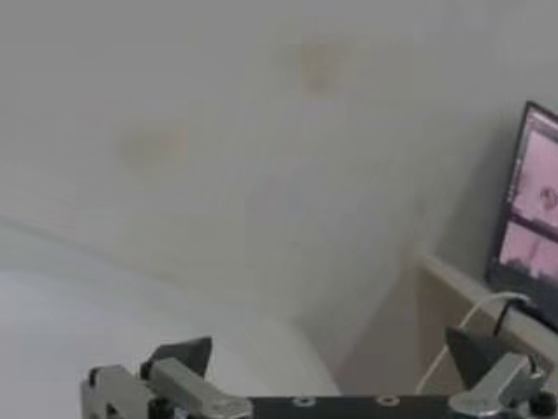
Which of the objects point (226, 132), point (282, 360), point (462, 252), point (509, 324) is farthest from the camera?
point (462, 252)

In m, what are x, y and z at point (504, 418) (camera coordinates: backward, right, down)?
(-0.151, 0.060, 0.056)

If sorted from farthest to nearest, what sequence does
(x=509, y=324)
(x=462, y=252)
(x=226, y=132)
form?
1. (x=462, y=252)
2. (x=226, y=132)
3. (x=509, y=324)

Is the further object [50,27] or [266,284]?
[266,284]

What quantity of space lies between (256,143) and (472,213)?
330mm

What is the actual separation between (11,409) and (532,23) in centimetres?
76.5

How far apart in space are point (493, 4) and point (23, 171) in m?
0.631

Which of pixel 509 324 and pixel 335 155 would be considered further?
pixel 335 155

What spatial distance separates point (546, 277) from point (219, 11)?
1.757 ft

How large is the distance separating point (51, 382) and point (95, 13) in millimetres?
430

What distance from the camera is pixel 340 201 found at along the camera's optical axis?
0.771 meters

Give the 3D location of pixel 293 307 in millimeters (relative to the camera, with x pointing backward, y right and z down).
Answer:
(-781, 20, 131)

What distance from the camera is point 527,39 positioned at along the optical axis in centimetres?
78.5

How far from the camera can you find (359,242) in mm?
788

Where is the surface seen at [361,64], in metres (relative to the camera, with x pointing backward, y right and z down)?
(-0.741, 0.107, -0.186)

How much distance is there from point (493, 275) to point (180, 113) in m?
0.435

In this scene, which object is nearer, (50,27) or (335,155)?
(50,27)

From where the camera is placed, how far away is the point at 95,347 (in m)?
0.469

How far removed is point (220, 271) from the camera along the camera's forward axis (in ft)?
2.456

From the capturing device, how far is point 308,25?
2.352 feet

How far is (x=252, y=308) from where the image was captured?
2.506 ft

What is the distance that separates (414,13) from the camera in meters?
0.744

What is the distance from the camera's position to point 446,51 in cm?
76.4
